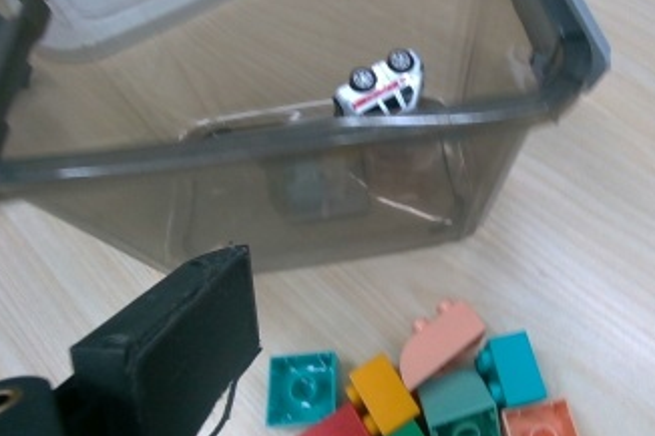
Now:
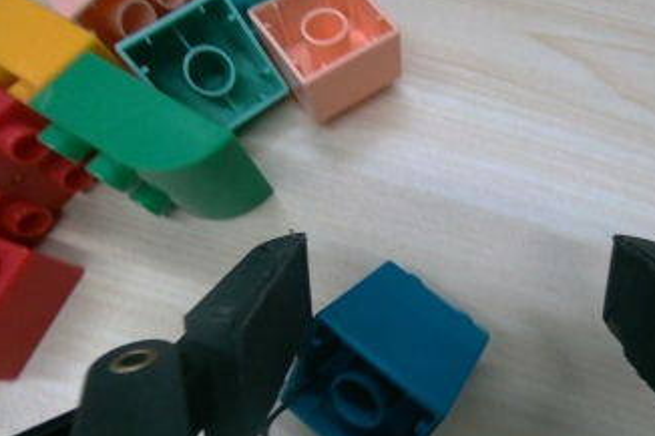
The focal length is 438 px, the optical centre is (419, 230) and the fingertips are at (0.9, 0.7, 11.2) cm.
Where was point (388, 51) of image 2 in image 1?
out of view
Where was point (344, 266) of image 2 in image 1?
out of view
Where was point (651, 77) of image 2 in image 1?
out of view
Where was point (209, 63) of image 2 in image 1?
[467, 431]
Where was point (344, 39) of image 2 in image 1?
out of view
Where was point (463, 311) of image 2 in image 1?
out of view
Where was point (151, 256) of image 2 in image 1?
out of view
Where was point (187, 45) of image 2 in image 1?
[462, 421]
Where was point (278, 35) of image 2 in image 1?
out of view
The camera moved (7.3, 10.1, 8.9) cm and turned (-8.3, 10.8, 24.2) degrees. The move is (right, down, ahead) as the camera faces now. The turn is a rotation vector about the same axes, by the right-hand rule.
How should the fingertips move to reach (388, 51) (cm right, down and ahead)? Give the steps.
In image 1: out of view, so can't triangulate
Estimated depth ≈ 12.5 cm
Right of the camera = (x - centre x) × depth / focal length = (388 - 419) × 12.5 / 438 = -0.9 cm
Down from the camera = (y - centre y) × depth / focal length = (51 - 230) × 12.5 / 438 = -5.1 cm
From the fingertips = (right, down, depth) - fingertips = (-0.9, -5.1, 12.5) - (0.9, 0.7, 11.2) = (-1.8, -5.8, 1.3) cm
Between the fingers? no
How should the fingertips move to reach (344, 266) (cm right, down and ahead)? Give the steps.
In image 1: out of view, so can't triangulate
Estimated depth ≈ 12.4 cm
Right of the camera = (x - centre x) × depth / focal length = (344 - 419) × 12.4 / 438 = -2.1 cm
Down from the camera = (y - centre y) × depth / focal length = (266 - 230) × 12.4 / 438 = 1.0 cm
From the fingertips = (right, down, depth) - fingertips = (-2.1, 1.0, 12.4) - (0.9, 0.7, 11.2) = (-3.0, 0.3, 1.2) cm
Between the fingers? maybe
